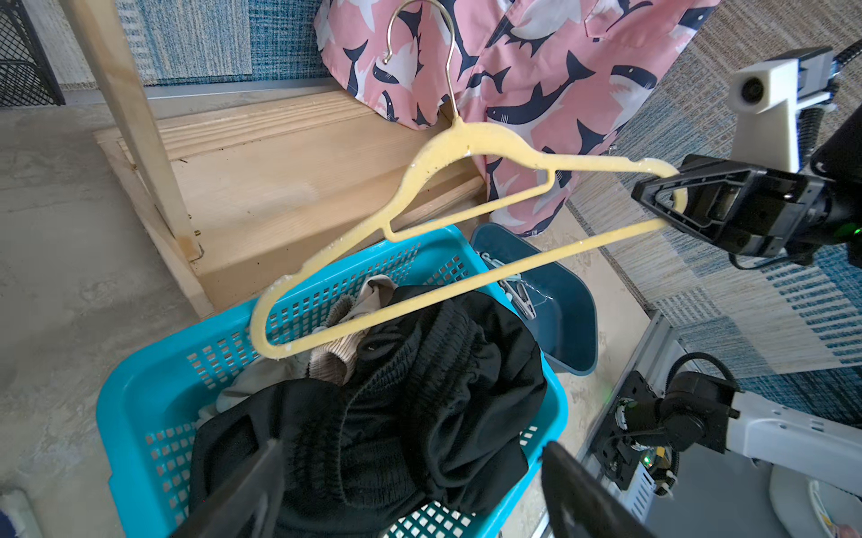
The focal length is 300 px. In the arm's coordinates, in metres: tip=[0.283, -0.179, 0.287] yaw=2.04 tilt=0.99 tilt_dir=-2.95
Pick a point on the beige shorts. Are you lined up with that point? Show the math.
Beige shorts: pixel (336, 359)
Spot straight below the gripper: (341, 427)
Offset right in the picture ≈ -0.002 m
Offset up in the picture ≈ 0.050 m
Picture right, in the arm's axes = (cos(yaw), sin(yaw)) = (cos(2.04), sin(2.04)) = (-0.452, 0.892)
Picture up, in the arm's axes = (-sin(yaw), cos(yaw)) = (-0.892, -0.452)
Move = offset right · picture right + offset up · picture up = -0.002 · (-0.452, 0.892) + 0.050 · (-0.892, -0.452) = (-0.044, -0.024) m
Goal = tip + move = (0.283, -0.179) + (-0.044, -0.024) = (0.239, -0.203) m
Distance to move = √((-0.044)² + (-0.024)²) = 0.050 m
Lined up (within 0.02 m)? 0.050 ≥ 0.02, so no
